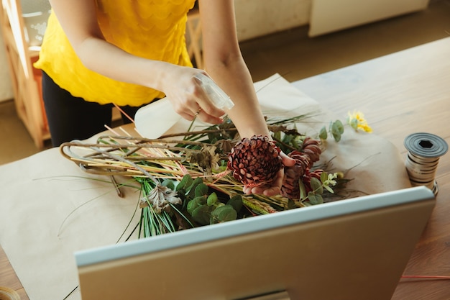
Q1. Please, the length of the spray nozzle, in centimeters? Answer in JSON.
A1. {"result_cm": 9}

Q2. Please compute the straight-line distance between the thread spool at (x=424, y=158) and the spray nozzle at (x=214, y=92). Answer in centimeters. Answer in JSON.
A2. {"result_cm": 49}

Q3. Determine the physical width of the clear bottle at (x=168, y=116). Answer in centimeters. Answer in JSON.
A3. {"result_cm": 5}

Q4. How wide is the thread spool at (x=424, y=158), for grasping purposes, in centimeters? Answer in JSON.
A4. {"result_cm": 8}

Q5. I want to know how far the black pant is from the camera. Answer in centimeters. Answer in JSON.
A5. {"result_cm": 203}

Q6. Need depth of the bouquet from the camera. Answer in centimeters. Answer in JSON.
A6. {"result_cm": 170}

